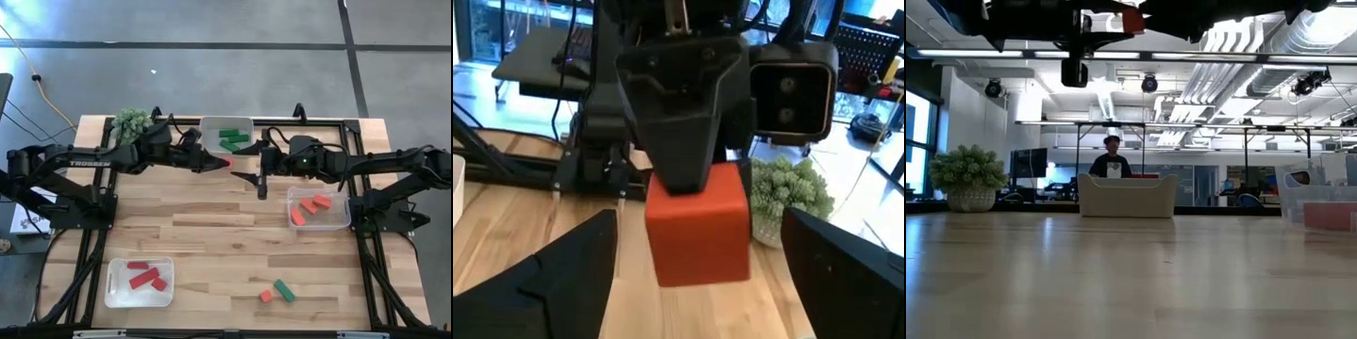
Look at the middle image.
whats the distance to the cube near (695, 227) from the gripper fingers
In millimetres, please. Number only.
4

